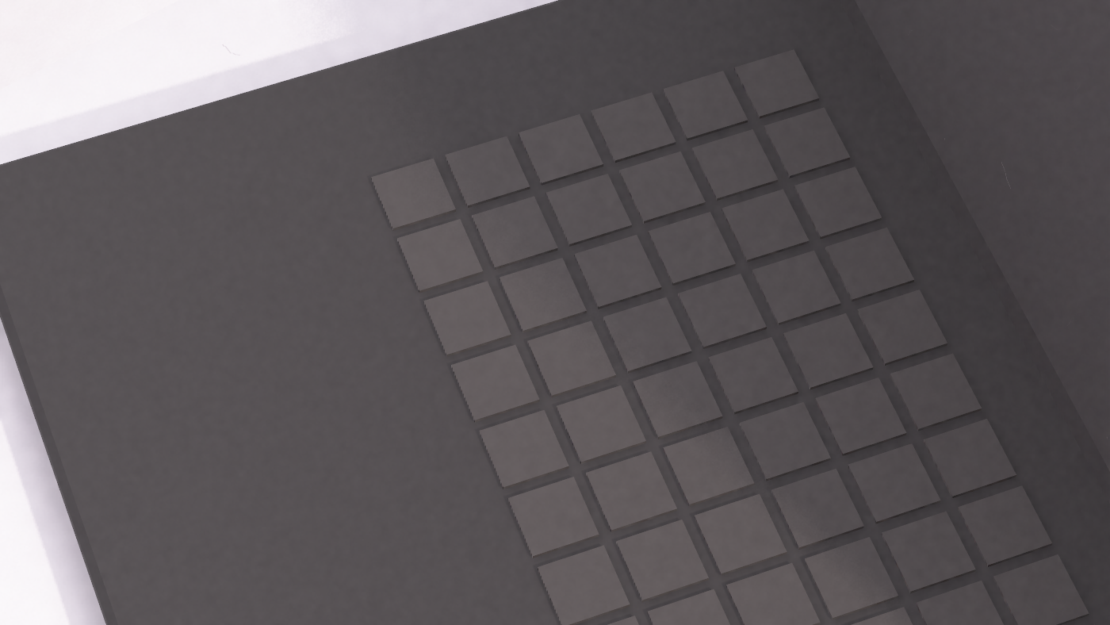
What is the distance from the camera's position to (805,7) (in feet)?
2.738

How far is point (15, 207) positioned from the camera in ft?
2.622

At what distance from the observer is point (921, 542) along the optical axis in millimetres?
751

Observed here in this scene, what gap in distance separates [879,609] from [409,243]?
5.69 inches

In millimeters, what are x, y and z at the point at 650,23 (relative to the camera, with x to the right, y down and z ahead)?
(24, -72, 831)

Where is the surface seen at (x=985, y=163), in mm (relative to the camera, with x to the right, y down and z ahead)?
(100, -35, 776)

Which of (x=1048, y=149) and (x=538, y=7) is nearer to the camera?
(x=1048, y=149)

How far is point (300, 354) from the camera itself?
2.551 feet

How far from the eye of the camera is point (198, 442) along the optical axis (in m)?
0.764

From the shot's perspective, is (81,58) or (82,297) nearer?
(82,297)

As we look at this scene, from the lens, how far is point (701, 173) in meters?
0.807

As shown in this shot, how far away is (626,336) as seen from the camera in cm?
78.0

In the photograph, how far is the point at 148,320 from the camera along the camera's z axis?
2.566 feet

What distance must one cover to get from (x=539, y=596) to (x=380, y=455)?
0.168 ft

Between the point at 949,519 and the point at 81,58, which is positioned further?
the point at 81,58

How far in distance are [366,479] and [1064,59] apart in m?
0.183

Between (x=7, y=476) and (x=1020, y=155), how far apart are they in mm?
245

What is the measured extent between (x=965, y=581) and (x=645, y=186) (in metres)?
0.128

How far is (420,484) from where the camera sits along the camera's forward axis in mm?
759

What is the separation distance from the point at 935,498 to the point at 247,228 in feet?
0.578

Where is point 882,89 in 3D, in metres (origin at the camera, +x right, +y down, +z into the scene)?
(0.081, -0.055, 0.821)
